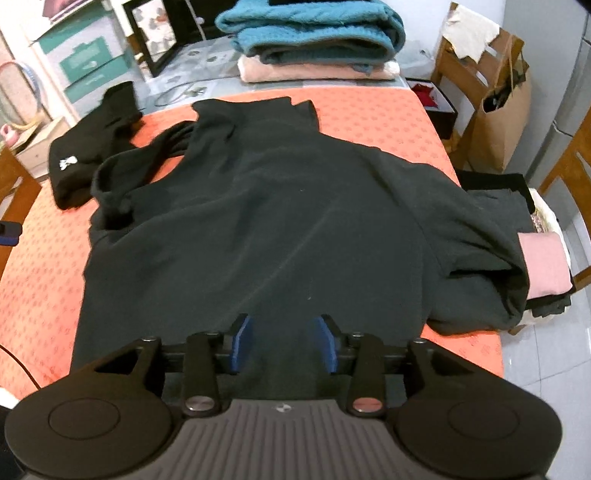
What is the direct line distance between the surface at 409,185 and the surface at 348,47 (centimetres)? approximately 31.1 cm
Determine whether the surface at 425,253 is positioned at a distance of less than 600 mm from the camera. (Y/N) Y
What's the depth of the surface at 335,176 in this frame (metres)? approximately 0.331 m
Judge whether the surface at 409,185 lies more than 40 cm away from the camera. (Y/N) N
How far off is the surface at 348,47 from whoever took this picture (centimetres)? approximately 41.5 cm
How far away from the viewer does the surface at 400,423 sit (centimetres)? approximately 4.7 cm
